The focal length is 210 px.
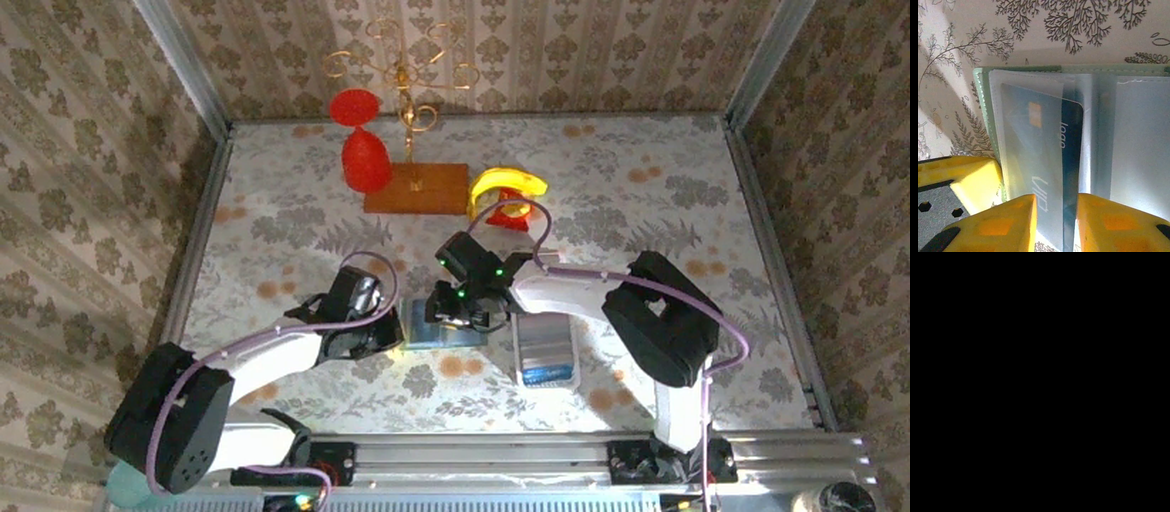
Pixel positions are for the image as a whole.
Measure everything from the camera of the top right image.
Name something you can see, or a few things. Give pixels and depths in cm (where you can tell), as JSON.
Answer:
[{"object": "blue credit card", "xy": [1072, 158], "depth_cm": 9.4}, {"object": "clear sleeve", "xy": [1018, 121]}]

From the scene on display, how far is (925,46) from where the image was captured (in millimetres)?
166

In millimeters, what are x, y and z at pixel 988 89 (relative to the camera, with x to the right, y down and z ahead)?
(-34, -22, 127)

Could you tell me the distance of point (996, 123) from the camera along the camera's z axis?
0.131 meters

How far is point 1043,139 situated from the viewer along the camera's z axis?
0.102m

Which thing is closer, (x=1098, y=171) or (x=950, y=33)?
(x=1098, y=171)

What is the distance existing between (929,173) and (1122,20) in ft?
0.440

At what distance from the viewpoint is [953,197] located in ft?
0.381

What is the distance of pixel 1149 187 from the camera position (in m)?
0.089

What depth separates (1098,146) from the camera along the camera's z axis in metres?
0.093

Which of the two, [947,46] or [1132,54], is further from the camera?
[947,46]

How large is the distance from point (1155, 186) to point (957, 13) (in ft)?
0.493

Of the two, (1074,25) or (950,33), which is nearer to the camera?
(1074,25)

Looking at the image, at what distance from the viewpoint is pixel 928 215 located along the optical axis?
0.368 ft

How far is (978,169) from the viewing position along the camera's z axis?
0.131 m

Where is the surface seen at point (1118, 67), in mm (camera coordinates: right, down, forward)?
(31, -24, 83)

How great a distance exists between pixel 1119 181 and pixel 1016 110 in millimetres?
63

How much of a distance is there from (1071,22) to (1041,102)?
0.124ft
